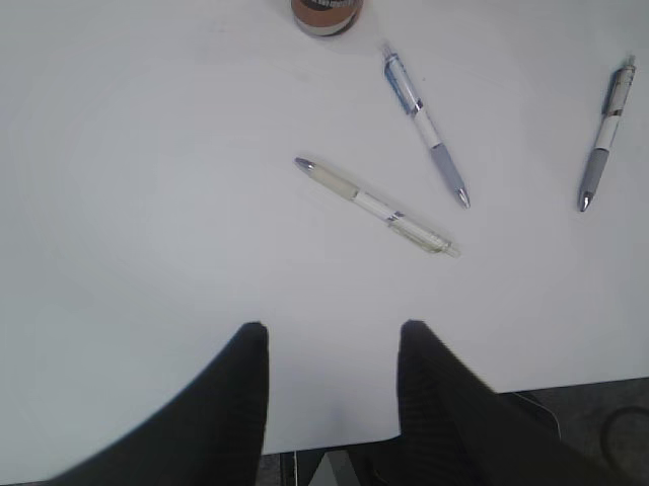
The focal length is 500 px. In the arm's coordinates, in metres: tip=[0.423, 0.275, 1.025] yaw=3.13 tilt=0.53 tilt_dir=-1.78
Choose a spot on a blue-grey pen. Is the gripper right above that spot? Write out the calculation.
Blue-grey pen: pixel (395, 71)
Where the gripper would land: (288, 320)
Offset right in the picture: about 0.081 m
Offset up in the picture: about 0.198 m
Picture right, in the arm's axes = (cos(yaw), sin(yaw)) = (cos(3.13), sin(3.13)) = (-1.000, 0.012)
Picture up, in the arm's axes = (-sin(yaw), cos(yaw)) = (-0.012, -1.000)
Move = offset right * picture right + offset up * picture up = 0.081 * (-1.000, 0.012) + 0.198 * (-0.012, -1.000) = (-0.083, -0.197) m
Target = tip + move = (0.423, 0.275) + (-0.083, -0.197) = (0.340, 0.078) m
Length of the move = sqrt((-0.083)^2 + (-0.197)^2) = 0.214 m
Lined up (within 0.02 m)? 0.214 >= 0.02, so no
